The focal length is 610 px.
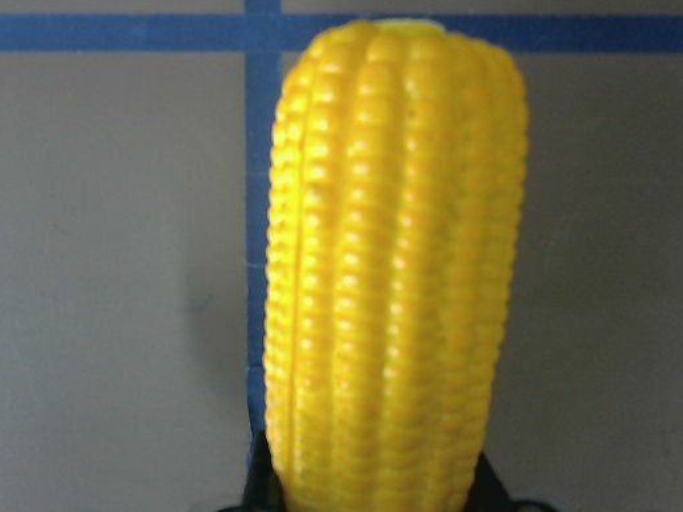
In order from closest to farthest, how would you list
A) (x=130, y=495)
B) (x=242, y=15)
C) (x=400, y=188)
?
(x=400, y=188) → (x=242, y=15) → (x=130, y=495)

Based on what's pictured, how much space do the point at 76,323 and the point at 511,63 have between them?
5.24 inches

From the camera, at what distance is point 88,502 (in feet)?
0.590

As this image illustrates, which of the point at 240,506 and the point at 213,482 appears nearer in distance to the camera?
the point at 240,506

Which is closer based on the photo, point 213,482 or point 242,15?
point 242,15

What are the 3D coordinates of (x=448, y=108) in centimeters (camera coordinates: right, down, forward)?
(1.8, -2.5, 10.2)

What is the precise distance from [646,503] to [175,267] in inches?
6.10

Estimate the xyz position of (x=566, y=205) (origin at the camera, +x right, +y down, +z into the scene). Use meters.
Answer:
(0.062, -0.014, 0.170)

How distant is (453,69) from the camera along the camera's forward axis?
0.338ft

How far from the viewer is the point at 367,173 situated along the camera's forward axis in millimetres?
104

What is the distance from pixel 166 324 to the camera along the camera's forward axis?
17.2 cm

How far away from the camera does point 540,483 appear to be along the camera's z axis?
18.4 cm

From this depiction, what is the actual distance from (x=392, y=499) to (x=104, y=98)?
12.4cm

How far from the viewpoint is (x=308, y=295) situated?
114 mm

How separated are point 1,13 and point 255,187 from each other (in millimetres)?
82

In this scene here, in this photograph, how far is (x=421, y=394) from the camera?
11.5cm

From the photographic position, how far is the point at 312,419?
0.394 ft

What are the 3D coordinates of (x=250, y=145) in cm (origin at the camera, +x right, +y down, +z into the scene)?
(-2.5, -3.0, 16.5)

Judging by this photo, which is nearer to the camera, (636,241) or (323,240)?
(323,240)

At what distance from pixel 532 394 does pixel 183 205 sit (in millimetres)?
113

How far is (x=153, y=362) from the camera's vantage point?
6.83 inches

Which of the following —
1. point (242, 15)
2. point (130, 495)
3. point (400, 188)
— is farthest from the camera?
point (130, 495)

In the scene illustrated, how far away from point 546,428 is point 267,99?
0.404 ft
